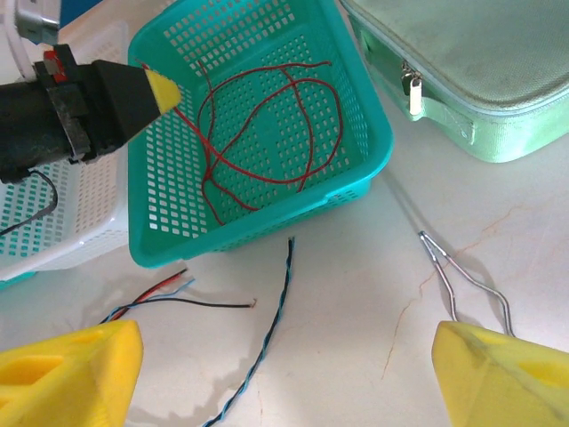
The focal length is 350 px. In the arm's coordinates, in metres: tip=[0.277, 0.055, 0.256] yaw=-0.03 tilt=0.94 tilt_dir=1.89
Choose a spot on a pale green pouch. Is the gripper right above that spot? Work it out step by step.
Pale green pouch: pixel (478, 67)
Going straight down, the gripper lands at: (408, 351)
Error right in the picture ≈ 0.089 m
Error up in the picture ≈ 0.198 m
Picture right, in the arm's axes = (cos(yaw), sin(yaw)) = (cos(-0.03), sin(-0.03)) = (1.000, -0.030)
Picture up, in the arm's axes = (-sin(yaw), cos(yaw)) = (0.030, 1.000)
Move = error right · picture right + error up · picture up = 0.089 · (1.000, -0.030) + 0.198 · (0.030, 1.000) = (0.095, 0.195) m
New position = tip + move = (0.277, 0.055) + (0.095, 0.195) = (0.372, 0.250) m
Distance to move = √(0.095² + 0.195²) = 0.217 m
Lined up (within 0.02 m)? 0.217 ≥ 0.02, so no
